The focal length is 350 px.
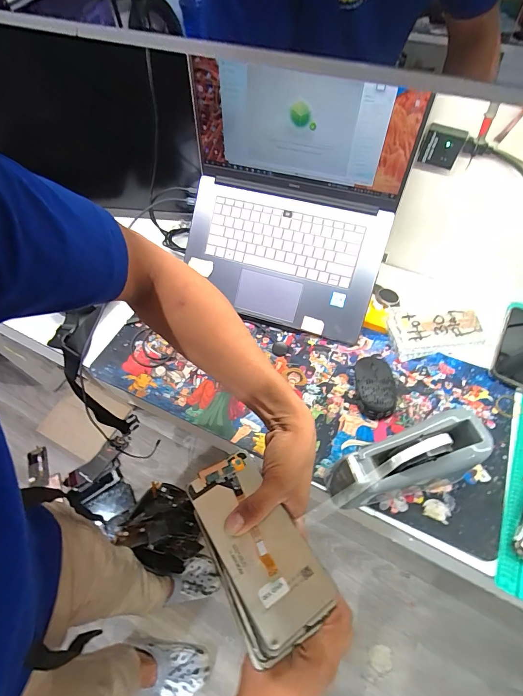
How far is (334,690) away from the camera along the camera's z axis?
949mm

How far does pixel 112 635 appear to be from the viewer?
3.320 ft

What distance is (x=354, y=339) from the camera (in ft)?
2.009

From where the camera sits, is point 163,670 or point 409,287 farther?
point 163,670

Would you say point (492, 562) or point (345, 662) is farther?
point (345, 662)

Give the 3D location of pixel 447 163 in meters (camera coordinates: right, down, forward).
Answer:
(0.283, -0.281, 0.530)

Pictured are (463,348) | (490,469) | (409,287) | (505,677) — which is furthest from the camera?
(505,677)

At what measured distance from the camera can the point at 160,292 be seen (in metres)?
0.351

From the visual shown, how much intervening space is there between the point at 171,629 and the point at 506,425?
3.542ft

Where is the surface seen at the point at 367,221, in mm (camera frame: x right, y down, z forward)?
(177, -211, 583)

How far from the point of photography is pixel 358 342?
63.3 cm

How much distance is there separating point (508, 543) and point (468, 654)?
2.811ft

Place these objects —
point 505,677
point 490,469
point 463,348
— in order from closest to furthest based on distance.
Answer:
point 490,469 → point 463,348 → point 505,677

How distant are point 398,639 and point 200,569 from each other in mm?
611

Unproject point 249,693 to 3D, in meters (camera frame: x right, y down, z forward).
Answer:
(-0.011, 0.308, 0.309)

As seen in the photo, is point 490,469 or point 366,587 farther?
point 366,587

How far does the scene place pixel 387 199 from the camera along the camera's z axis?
1.859 feet

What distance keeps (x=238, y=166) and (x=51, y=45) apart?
567 millimetres

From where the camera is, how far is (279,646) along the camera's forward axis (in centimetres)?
27.7

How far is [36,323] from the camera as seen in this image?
0.661 m

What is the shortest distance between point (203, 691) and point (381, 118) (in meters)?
1.372

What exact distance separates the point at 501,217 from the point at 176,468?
1.201 meters

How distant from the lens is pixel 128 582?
75.0 cm
